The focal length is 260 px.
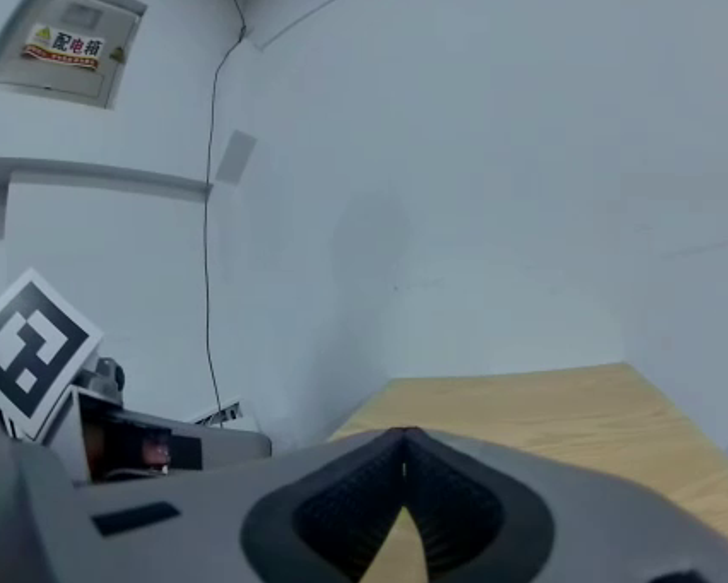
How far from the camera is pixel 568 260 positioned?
451 millimetres

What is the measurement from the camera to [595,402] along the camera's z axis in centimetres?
31.2

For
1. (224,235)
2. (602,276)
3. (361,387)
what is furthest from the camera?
(224,235)

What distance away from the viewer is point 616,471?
174mm

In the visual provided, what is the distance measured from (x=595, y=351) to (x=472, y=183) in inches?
18.93

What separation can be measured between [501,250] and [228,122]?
109.2cm

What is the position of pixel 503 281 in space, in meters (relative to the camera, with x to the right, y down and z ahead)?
(0.311, -0.026, 0.527)

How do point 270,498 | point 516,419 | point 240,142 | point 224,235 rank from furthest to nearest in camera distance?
point 224,235 > point 240,142 > point 516,419 > point 270,498

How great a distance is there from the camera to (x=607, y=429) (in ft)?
0.795

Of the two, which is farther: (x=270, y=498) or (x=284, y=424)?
(x=284, y=424)

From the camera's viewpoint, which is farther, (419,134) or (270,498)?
(419,134)

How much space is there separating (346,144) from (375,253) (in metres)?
0.338

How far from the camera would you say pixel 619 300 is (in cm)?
39.5

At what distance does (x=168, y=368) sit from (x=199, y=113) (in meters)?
0.910

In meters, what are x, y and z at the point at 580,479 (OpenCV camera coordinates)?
(0.062, 0.056, 0.049)

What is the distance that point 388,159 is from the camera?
2.110ft

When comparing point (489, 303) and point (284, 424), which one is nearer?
point (489, 303)

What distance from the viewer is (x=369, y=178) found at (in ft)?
2.211

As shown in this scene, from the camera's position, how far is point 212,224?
0.929m

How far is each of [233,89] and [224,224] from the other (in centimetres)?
58.1

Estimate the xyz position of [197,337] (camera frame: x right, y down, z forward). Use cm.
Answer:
(-58.6, 15.3, 83.7)

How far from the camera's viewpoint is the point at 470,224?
1.818 feet

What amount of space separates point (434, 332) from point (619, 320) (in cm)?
43.6
